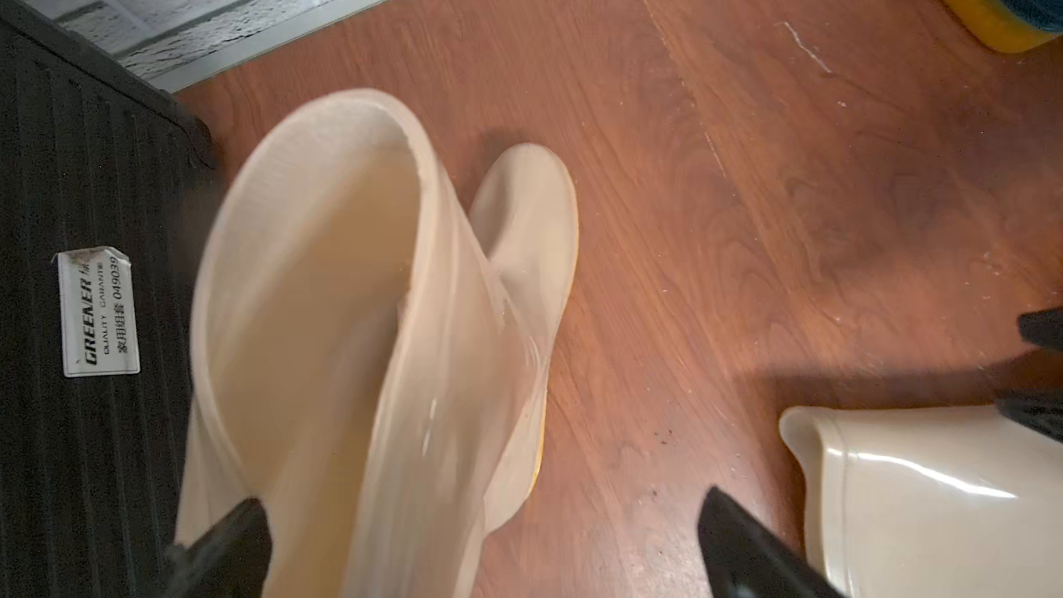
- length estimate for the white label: 6.3 cm
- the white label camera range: 23.3 cm
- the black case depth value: 21.8 cm
